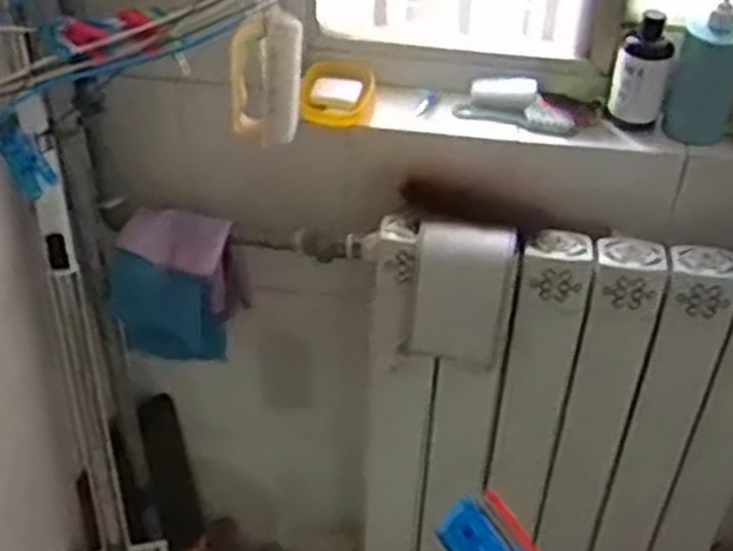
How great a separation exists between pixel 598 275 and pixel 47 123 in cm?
64.4

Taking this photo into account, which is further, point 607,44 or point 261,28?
point 607,44

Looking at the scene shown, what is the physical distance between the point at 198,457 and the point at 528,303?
0.667 m

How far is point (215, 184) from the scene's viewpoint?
1154mm

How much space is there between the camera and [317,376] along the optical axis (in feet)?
4.370

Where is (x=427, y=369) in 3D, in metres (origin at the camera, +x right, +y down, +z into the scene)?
(0.079, 0.123, 1.222)

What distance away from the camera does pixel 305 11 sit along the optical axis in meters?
1.210

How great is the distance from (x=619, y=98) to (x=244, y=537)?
3.154 feet

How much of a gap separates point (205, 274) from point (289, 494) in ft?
1.702

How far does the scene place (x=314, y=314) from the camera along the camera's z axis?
1251 mm

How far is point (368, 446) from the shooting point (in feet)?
4.497

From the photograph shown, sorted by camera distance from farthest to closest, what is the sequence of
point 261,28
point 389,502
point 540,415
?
point 389,502 > point 540,415 > point 261,28

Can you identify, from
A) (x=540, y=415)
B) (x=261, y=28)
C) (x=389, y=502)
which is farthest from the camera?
(x=389, y=502)

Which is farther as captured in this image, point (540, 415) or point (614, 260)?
point (540, 415)

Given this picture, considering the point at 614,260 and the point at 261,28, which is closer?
the point at 261,28

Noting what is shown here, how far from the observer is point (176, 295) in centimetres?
114.6

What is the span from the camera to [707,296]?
1.121 m

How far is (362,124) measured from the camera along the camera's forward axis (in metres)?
1.159

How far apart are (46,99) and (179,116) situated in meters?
0.170

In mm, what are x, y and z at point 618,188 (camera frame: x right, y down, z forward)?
(322, -112, 1192)

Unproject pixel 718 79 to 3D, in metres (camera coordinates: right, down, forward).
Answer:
(0.419, -0.233, 1.107)

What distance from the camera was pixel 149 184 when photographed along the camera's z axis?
1.166 m

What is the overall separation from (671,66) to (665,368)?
38.4 centimetres
